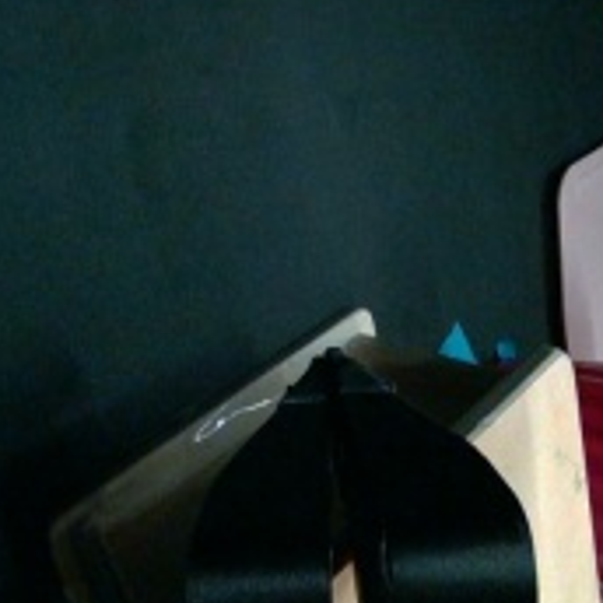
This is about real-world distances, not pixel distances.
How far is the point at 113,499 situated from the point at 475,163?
23.3 cm

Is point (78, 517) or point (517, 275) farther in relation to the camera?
point (517, 275)

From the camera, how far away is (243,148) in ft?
0.776

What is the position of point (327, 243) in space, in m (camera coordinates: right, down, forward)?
(0.013, -0.021, 0.263)

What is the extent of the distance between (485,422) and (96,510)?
14.0 centimetres

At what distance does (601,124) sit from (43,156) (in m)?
0.364

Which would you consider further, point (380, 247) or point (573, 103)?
point (573, 103)

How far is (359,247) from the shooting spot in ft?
0.897

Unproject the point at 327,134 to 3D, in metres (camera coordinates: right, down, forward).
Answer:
(0.013, -0.059, 0.259)

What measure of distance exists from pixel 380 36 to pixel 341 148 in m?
0.049

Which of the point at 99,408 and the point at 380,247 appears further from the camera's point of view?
the point at 380,247

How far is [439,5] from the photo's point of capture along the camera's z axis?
293 mm

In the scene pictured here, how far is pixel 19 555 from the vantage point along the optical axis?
0.653ft

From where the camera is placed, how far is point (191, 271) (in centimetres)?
22.8

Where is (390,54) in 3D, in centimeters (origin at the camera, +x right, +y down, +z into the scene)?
(4.6, -9.4, 27.6)

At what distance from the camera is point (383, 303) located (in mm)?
284

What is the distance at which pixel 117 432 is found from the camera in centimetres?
21.6

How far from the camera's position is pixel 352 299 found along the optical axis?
27.3cm

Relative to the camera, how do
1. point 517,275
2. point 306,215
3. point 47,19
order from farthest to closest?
point 517,275 → point 306,215 → point 47,19

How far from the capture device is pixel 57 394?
7.99 inches

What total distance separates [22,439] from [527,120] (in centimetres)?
30.5

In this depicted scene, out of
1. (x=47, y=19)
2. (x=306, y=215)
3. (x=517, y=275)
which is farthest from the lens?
(x=517, y=275)

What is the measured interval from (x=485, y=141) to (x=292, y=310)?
0.148 m
